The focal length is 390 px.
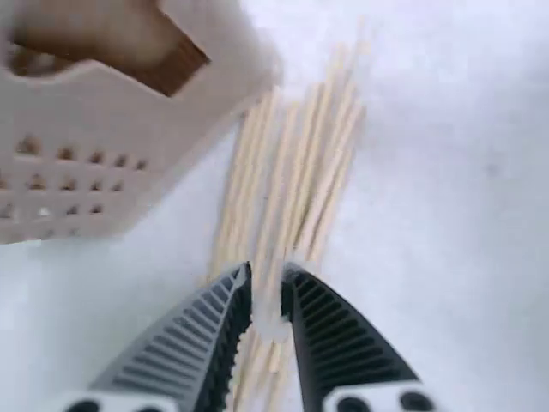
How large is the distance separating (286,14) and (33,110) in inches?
5.94

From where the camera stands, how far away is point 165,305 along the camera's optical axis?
22.9 cm

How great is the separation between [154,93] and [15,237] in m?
0.084

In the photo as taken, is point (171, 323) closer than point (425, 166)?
Yes

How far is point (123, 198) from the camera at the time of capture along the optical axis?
199 millimetres

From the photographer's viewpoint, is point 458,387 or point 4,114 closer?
point 4,114

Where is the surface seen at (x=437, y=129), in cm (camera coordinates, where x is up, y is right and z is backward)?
(4.1, 8.4, -20.2)

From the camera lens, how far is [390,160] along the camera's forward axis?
0.205 metres

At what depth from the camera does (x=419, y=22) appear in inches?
8.15

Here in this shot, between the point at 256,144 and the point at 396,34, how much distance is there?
0.095 metres

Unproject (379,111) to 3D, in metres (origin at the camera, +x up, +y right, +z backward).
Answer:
(0.052, 0.056, -0.208)

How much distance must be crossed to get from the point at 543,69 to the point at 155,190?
211mm

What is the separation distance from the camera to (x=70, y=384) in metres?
0.244

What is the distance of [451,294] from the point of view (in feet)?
0.651

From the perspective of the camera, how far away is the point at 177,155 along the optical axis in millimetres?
201

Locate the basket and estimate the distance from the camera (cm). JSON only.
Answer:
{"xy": [112, 171], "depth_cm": 17.0}

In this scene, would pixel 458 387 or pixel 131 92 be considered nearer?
pixel 131 92

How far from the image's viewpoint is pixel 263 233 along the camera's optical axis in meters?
0.215
